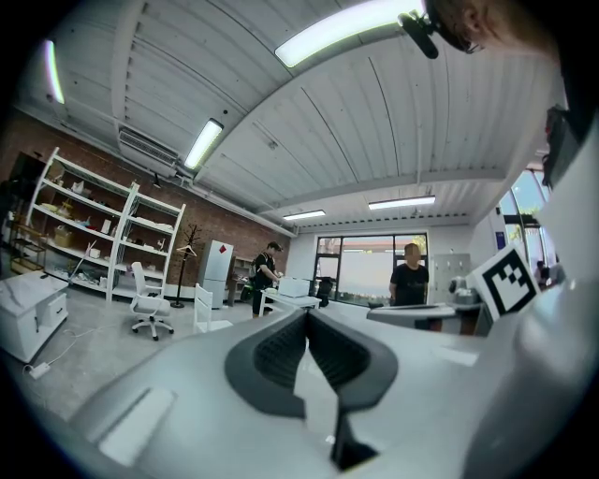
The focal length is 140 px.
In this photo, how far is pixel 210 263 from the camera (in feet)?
8.735

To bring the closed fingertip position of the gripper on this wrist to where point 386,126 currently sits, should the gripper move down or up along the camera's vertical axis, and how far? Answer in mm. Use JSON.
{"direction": "up", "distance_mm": 1422}

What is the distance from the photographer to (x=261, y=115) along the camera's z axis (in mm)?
1381

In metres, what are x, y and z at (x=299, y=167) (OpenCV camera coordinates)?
(-0.096, -1.263, 2.324)

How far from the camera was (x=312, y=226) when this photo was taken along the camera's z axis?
5.206 m

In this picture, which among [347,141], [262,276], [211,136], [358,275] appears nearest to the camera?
[211,136]

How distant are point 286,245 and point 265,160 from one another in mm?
3669

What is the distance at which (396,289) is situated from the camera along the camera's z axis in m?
1.517

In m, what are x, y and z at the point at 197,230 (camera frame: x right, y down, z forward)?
(-2.583, -0.215, 2.914)

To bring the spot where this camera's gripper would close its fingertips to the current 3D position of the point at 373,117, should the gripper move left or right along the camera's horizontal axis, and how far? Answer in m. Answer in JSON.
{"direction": "right", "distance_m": 0.791}

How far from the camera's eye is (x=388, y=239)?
385.9 cm

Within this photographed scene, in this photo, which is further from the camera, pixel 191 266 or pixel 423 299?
pixel 191 266

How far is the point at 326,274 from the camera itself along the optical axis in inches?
186.34

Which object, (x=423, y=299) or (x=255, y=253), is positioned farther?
(x=255, y=253)

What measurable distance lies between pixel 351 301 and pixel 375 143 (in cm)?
401.8

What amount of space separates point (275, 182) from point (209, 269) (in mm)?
2338

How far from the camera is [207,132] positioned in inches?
48.72

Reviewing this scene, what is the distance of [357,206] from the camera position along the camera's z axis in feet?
10.847

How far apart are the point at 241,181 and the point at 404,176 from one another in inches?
127.01

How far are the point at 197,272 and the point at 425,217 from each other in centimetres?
599.7

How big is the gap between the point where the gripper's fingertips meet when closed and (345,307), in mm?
4368

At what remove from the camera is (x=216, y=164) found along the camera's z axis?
2.314m

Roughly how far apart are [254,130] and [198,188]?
1.973 meters

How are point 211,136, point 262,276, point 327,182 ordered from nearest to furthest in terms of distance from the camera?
point 211,136 < point 262,276 < point 327,182

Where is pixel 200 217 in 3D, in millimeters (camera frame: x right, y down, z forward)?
(-2548, -543, 2995)

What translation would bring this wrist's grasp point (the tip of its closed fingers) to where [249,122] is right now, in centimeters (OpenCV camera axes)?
(-64.9, -142.4, 119.1)

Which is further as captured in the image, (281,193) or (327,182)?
(281,193)
